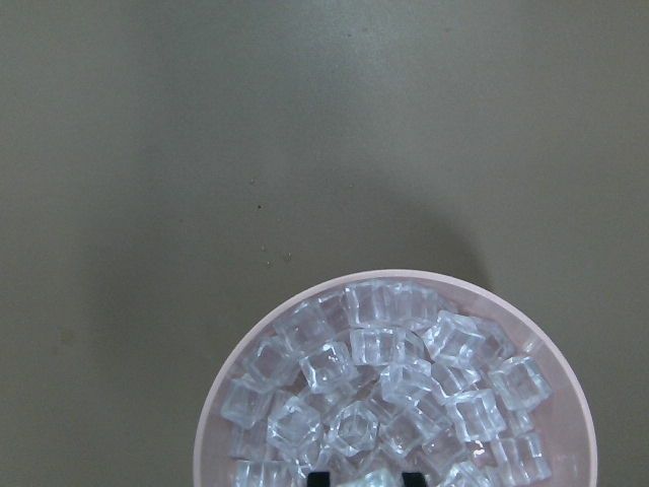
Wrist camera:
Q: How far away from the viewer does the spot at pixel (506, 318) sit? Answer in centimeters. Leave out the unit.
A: 24.0
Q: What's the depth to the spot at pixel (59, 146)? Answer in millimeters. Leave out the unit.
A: 321
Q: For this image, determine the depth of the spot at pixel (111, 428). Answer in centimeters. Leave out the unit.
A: 33.2
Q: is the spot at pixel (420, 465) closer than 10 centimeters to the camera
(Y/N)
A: N.
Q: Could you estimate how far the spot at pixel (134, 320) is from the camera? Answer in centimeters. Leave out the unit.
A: 32.8
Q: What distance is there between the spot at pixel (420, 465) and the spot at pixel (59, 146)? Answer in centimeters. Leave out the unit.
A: 31.5
